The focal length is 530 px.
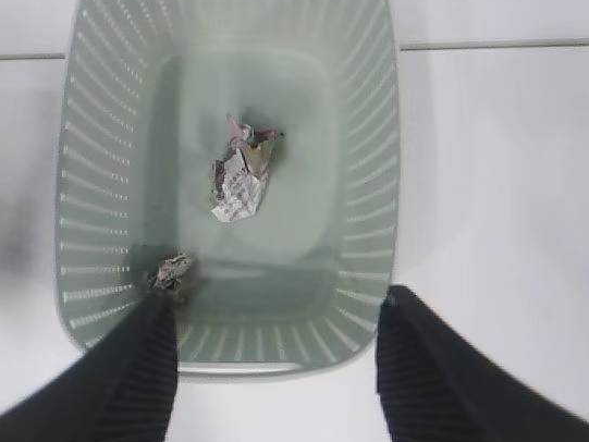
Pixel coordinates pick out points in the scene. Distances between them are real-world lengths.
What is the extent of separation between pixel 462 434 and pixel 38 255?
0.31 metres

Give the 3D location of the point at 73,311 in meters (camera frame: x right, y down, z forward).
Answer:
(-0.100, 0.041, 0.242)

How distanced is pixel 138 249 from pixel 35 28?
0.16 meters

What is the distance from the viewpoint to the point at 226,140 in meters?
0.34

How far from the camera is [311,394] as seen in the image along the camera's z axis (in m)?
0.33

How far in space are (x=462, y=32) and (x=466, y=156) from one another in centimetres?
8.3

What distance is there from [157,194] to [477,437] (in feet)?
0.94

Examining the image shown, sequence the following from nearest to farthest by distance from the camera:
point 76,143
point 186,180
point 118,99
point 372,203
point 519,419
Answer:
point 519,419 < point 76,143 < point 372,203 < point 118,99 < point 186,180

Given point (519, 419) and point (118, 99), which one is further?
point (118, 99)

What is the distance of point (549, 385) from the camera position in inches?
13.13

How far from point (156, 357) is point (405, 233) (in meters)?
0.26

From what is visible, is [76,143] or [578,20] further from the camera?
[578,20]

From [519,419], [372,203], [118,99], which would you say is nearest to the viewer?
[519,419]

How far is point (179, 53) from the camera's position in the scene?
338 mm

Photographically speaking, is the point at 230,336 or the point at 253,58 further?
the point at 253,58

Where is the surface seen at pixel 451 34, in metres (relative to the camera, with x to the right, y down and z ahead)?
(0.103, -0.123, 0.350)

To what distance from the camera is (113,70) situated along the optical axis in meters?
0.29

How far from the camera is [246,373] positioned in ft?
0.78

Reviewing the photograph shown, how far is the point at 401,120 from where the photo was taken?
0.809 feet

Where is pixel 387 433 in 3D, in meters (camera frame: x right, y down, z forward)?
(0.054, 0.125, 0.327)

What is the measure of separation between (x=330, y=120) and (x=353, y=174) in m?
0.04

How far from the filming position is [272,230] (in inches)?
13.13

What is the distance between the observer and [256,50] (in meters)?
0.34
